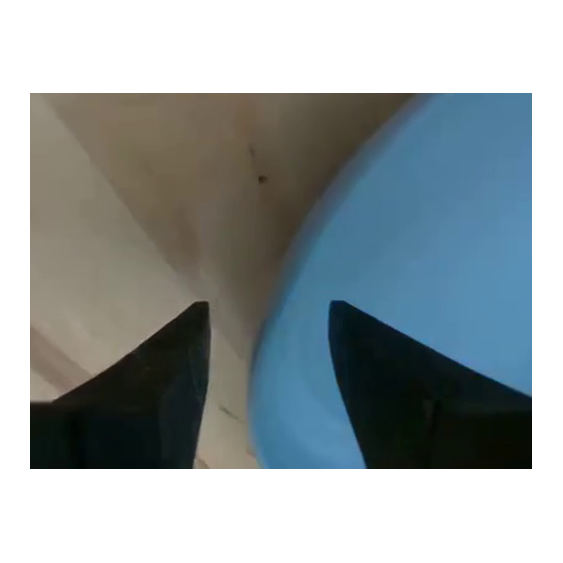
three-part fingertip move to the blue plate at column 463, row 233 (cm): right by 5.7, then up by 1.7, then forward by 1.8
